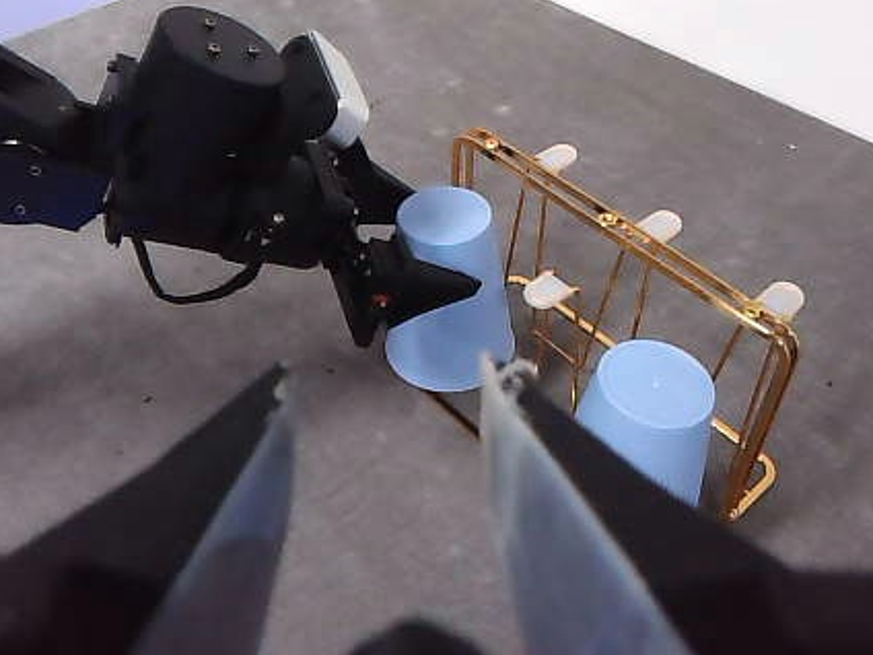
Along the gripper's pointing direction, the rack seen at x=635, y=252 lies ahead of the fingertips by 13.1in.
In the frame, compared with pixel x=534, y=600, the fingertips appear higher.
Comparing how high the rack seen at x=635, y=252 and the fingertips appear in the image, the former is higher.
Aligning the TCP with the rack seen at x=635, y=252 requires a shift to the right.
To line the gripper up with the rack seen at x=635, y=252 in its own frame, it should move 4.7in right and 4.8in down.
